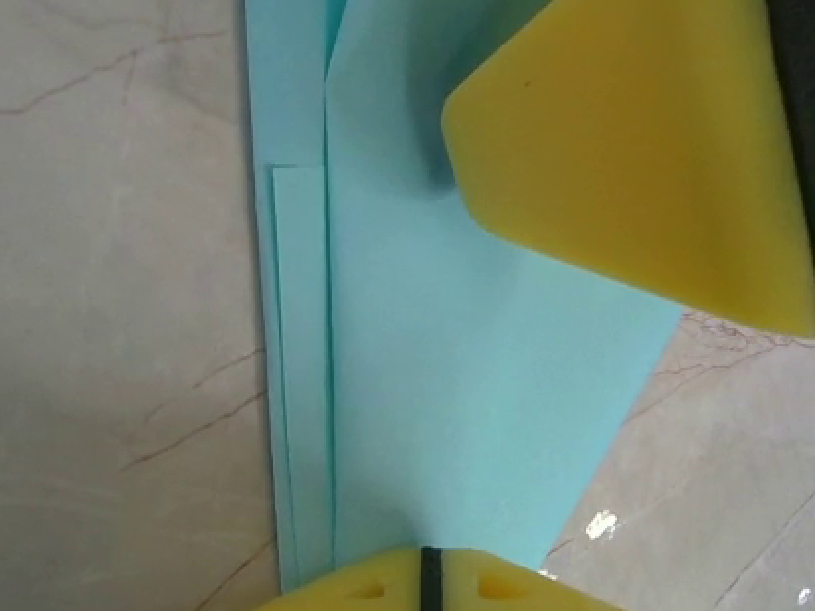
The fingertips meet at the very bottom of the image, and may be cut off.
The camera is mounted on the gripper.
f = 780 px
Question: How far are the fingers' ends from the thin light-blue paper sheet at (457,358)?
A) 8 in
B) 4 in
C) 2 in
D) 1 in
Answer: D

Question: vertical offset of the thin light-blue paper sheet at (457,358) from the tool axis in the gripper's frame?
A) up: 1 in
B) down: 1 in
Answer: A

